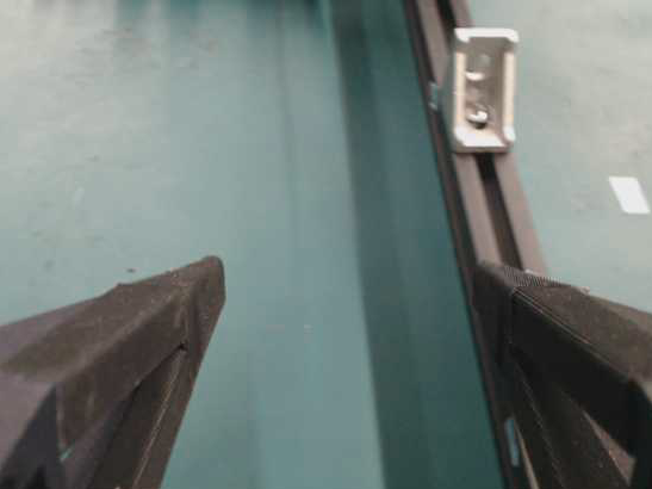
<question>How far into the scene is the point at (155, 63), counting from the camera in centimeters? No need to be exact.</question>
<answer>31</answer>
<question>Which object, the point at (563, 200) or the point at (337, 401), has more distance to the camera?</question>
<answer>point at (563, 200)</answer>
<question>What depth does the camera see the point at (359, 378) at in centimeters? No need to be exact.</question>
<answer>23</answer>
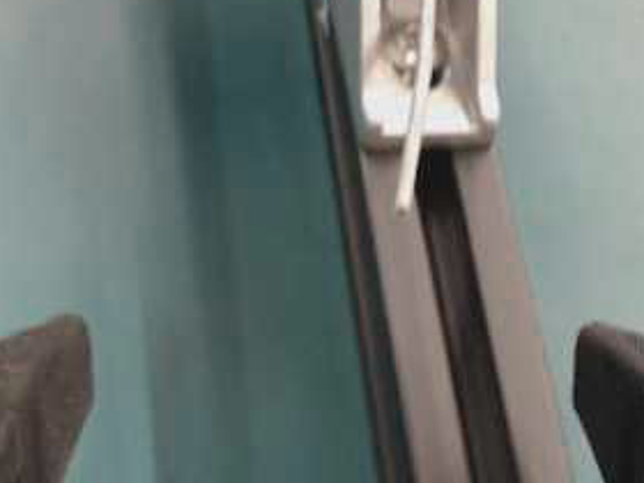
<question>How far into the scene is the point at (17, 295), counting from the camera in centimeters? No need to be exact.</question>
<answer>22</answer>
<question>Which object, the point at (290, 143) or the point at (378, 28), has more distance to the camera?</question>
<answer>point at (290, 143)</answer>
<question>What depth does the camera see the point at (116, 281) at in centimeters? No need to be exact.</question>
<answer>22</answer>
